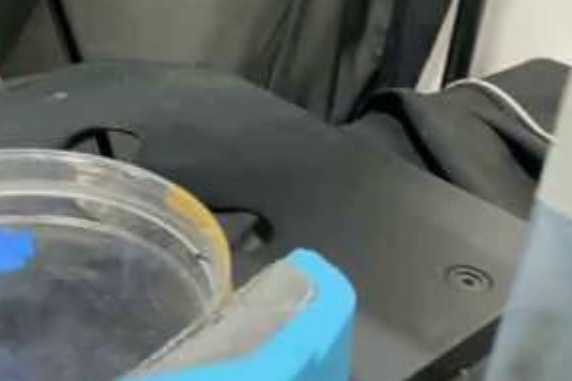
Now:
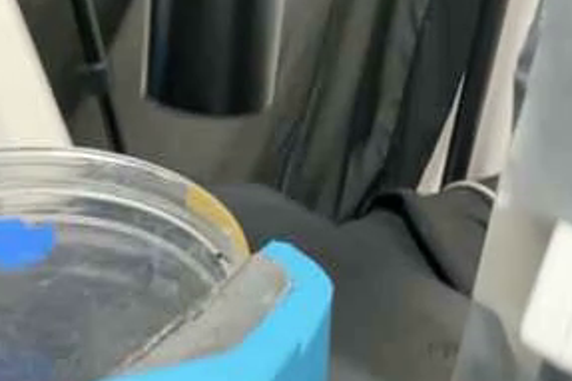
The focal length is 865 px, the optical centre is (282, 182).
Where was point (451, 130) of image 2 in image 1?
[452, 25]
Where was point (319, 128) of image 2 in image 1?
[308, 26]
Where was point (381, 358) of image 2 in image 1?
[381, 291]
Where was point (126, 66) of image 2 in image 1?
out of view
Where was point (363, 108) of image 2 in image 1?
[355, 2]
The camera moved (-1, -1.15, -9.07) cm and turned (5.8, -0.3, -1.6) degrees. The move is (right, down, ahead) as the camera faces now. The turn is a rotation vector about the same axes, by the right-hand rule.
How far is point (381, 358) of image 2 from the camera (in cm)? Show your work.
Same point in image 1: (381, 291)
Lens distortion: small
With the camera's turn undone = (381, 291) rotated by (-5.8, 0.3, 1.6) degrees = (383, 384)
Shift in y = 384 - 358 = 26 px
Pixels from centre = 384 - 182 = 202 px
Depth = (focal length × move down - pixels from centre × move ahead) / shift = (865 × (-1.15) - 202 × (-9.07)) / 26 = (-994.75 - (-1832.14)) / 26 = 837.39 / 26 = 32.2 cm
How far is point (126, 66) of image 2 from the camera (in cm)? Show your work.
Same point in image 1: out of view, so can't triangulate
Depth by eye ≈ 106.1 cm
